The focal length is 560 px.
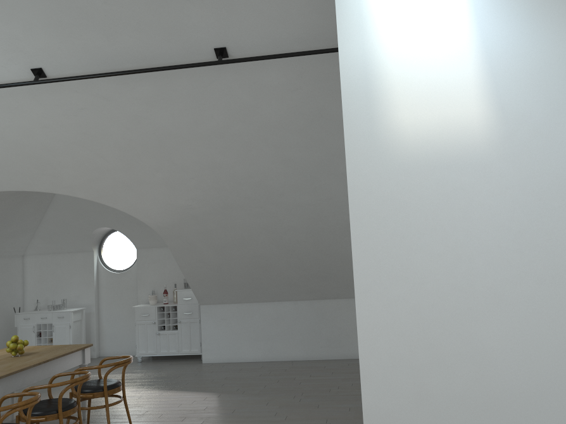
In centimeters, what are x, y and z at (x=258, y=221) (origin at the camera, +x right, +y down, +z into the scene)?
(-31, 12, 729)

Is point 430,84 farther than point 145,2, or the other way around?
point 145,2

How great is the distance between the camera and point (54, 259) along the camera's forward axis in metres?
10.3

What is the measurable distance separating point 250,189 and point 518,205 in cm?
386

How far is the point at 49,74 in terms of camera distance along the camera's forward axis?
566 centimetres

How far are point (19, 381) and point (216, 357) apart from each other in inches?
161

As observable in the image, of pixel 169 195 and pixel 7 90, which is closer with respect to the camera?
pixel 7 90

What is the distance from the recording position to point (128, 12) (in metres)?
5.06

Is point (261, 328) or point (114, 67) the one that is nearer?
point (114, 67)

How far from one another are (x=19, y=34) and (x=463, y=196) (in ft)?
14.3

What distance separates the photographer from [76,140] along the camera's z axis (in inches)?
250

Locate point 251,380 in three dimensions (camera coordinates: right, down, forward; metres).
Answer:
(-0.43, 2.26, 7.63)

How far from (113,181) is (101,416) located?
269cm

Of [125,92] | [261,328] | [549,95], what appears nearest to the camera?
[549,95]

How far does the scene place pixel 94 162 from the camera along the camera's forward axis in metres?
6.62

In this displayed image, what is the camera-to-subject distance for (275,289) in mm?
8560

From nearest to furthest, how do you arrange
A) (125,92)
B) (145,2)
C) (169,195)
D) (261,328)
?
1. (145,2)
2. (125,92)
3. (169,195)
4. (261,328)

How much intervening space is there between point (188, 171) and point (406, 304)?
378 cm

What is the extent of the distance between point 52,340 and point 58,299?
916 mm

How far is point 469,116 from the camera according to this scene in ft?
11.6

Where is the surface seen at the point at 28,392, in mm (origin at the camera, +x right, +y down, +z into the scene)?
(-2030, 1439, 4579)

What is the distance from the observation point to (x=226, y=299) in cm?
887

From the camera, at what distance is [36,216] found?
948 cm
